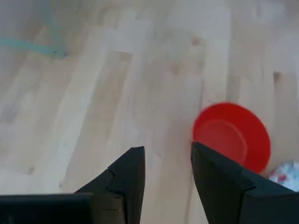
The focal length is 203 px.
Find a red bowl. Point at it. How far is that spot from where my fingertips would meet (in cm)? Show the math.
Where the fingertips would meet: at (166, 149), depth ~ 11.0 cm
Red bowl: at (232, 136), depth ~ 34.0 cm
Forward = object depth - fingertip depth = 34.0 - 11.0 = 23.0 cm
Right of the fingertips ~ 13.4 cm
Down from the fingertips ~ 1.9 cm
Total distance = sqrt(forward**2 + right**2 + down**2) = sqrt(23.0**2 + 13.4**2 + 1.9**2) = 26.7 cm
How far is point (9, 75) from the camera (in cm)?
35.0
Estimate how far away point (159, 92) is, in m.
0.36
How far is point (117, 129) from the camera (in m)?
0.33
